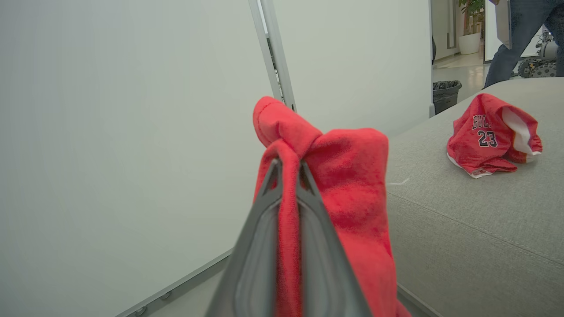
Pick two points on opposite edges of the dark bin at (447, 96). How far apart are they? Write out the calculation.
Physical size ≈ 15.0 cm
Opposite edges: (433, 97), (457, 96)
Size in the image = √((457 - 433)² + (97 - 96)²) = 24 px
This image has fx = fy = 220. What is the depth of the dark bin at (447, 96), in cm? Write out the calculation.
Depth = focal length · physical size / size in the image = 220 · 15.0 / 24 = 137.5 cm
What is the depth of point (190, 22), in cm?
58.8
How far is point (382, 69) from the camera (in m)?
0.996
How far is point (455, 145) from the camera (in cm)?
40.0
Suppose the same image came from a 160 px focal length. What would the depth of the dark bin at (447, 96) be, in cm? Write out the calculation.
Depth = focal length · physical size / size in the image = 160 · 15.0 / 24 = 100.0 cm
